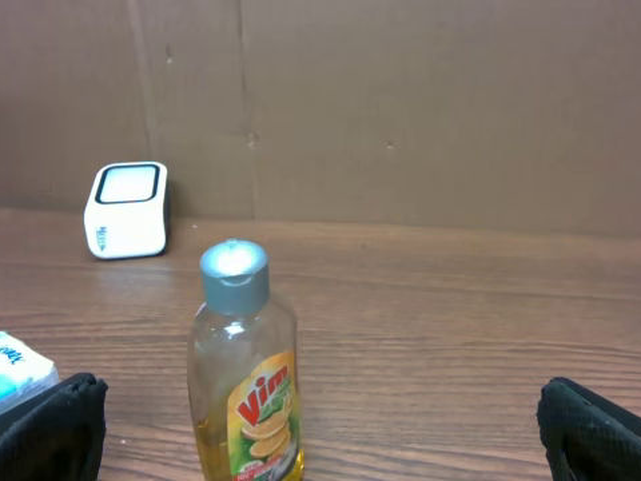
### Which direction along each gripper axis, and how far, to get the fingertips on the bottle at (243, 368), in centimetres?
The gripper should go 4.3 cm to the left, 7.0 cm down and 8.9 cm forward.

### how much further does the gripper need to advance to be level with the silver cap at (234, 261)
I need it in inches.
Approximately 4.0 in.

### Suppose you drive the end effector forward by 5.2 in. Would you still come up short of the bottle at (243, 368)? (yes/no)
No.

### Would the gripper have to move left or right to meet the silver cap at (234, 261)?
I'm going with left.

